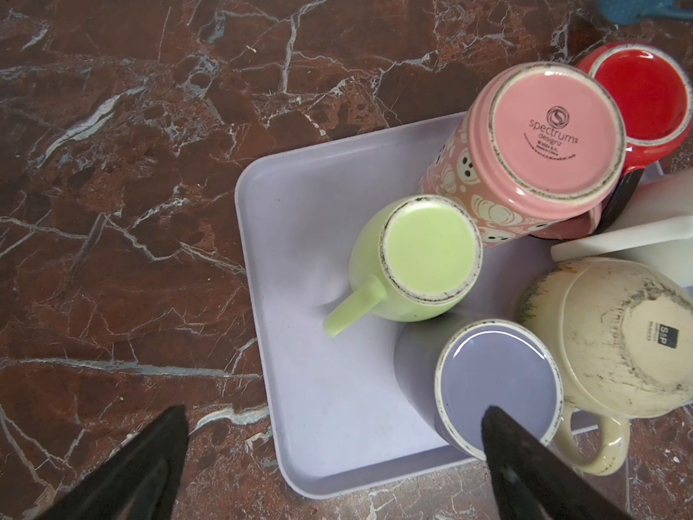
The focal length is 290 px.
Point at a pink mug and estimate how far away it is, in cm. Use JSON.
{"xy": [528, 163], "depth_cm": 15.5}
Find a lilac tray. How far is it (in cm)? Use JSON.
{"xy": [352, 437], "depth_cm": 24.3}
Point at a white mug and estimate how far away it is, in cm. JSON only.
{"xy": [684, 228], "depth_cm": 18.0}
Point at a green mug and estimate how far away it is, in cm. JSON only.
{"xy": [416, 253], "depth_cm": 16.1}
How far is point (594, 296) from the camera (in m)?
0.179
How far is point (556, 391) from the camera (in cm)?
16.6
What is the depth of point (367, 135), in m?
0.268
